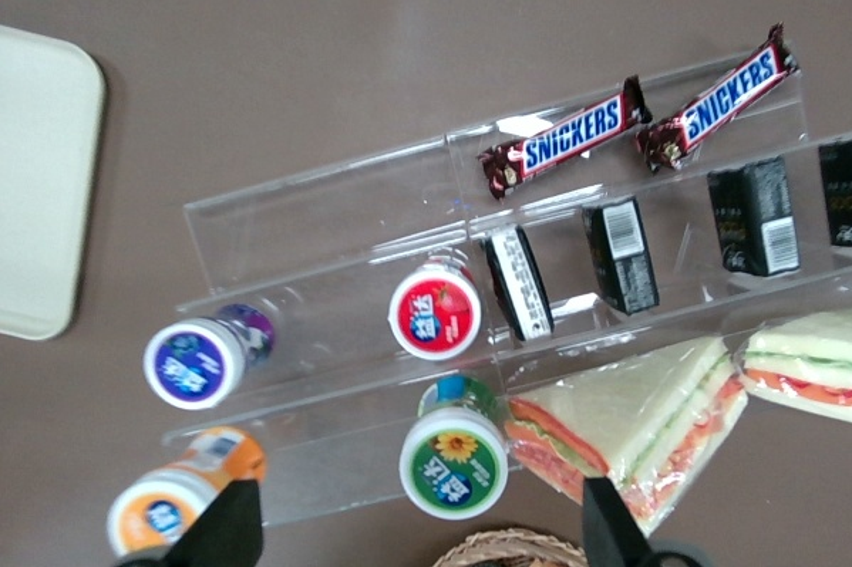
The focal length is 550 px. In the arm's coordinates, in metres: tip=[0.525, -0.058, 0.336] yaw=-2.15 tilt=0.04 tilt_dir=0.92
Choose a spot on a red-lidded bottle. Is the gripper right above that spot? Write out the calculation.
Red-lidded bottle: pixel (435, 314)
Spot straight below the gripper: (457, 346)
Offset right in the image ≈ -0.013 m
Offset up in the image ≈ 0.020 m
Image right, in the arm's axes = (cos(yaw), sin(yaw)) = (cos(-2.15), sin(-2.15)) = (-0.547, -0.837)
Image up, in the arm's axes = (-sin(yaw), cos(yaw)) = (0.837, -0.547)
Move = offset right * image right + offset up * image up = -0.013 * (-0.547, -0.837) + 0.020 * (0.837, -0.547) = (0.024, 0.000) m
Target = tip + move = (0.525, -0.058) + (0.024, 0.000) = (0.549, -0.058) m
Distance to move = sqrt(0.024^2 + 0.000^2) = 0.024 m
Lined up (within 0.02 m)? 0.024 >= 0.02, so no
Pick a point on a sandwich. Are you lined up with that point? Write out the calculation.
Sandwich: pixel (626, 422)
Spot straight below the gripper: (457, 346)
Offset right in the image ≈ 0.086 m
Offset up in the image ≈ -0.027 m
Image right, in the arm's axes = (cos(yaw), sin(yaw)) = (cos(-2.15), sin(-2.15)) = (-0.547, -0.837)
Image up, in the arm's axes = (-sin(yaw), cos(yaw)) = (0.837, -0.547)
Move = offset right * image right + offset up * image up = 0.086 * (-0.547, -0.837) + (-0.027) * (0.837, -0.547) = (-0.070, -0.057) m
Target = tip + move = (0.525, -0.058) + (-0.070, -0.057) = (0.455, -0.115) m
Distance to move = sqrt((-0.070)^2 + (-0.057)^2) = 0.090 m
Lined up (within 0.02 m)? 0.090 >= 0.02, so no
